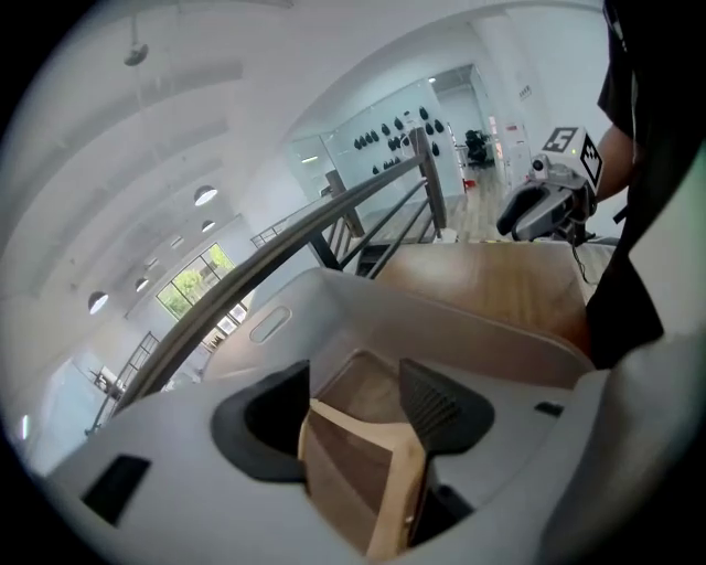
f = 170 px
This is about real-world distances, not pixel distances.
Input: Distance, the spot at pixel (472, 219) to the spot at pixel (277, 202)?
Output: 4.1 m
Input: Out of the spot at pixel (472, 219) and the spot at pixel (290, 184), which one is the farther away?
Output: The spot at pixel (290, 184)
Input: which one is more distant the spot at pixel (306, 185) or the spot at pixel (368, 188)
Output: The spot at pixel (306, 185)
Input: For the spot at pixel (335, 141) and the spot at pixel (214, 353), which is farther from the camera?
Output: The spot at pixel (335, 141)
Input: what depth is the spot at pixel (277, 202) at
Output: 3.7 m
